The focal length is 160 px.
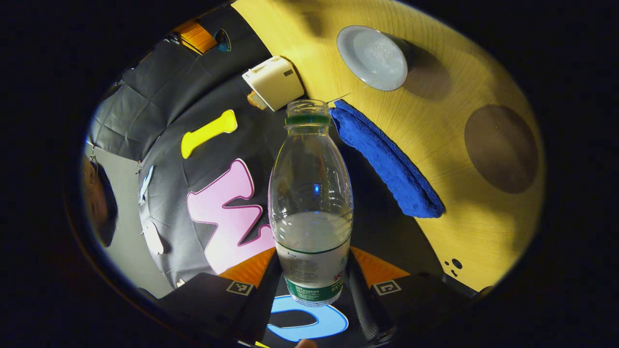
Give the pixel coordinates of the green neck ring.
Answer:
(308, 121)

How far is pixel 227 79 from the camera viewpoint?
0.664 metres

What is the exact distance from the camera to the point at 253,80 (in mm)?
371

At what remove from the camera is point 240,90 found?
60.9 cm

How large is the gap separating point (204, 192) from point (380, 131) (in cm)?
53.6

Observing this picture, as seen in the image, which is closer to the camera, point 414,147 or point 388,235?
point 414,147

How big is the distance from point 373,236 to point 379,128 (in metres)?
0.284

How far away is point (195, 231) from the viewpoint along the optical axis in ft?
1.297

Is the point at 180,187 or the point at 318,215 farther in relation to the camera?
the point at 180,187

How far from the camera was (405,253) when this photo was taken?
31.8 cm

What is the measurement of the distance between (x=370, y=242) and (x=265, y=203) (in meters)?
0.296

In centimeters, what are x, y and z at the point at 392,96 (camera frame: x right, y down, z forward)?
(10.0, -11.4, 15.2)

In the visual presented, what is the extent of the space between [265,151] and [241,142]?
0.363 feet

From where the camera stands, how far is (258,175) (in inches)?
17.27

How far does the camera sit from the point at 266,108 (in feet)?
1.789

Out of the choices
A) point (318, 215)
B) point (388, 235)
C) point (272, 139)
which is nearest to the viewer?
point (318, 215)

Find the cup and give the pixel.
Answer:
(373, 58)

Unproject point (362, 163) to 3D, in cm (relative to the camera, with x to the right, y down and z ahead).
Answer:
(13.8, -4.3, 41.9)

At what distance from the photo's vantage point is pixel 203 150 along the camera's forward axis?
50.3cm
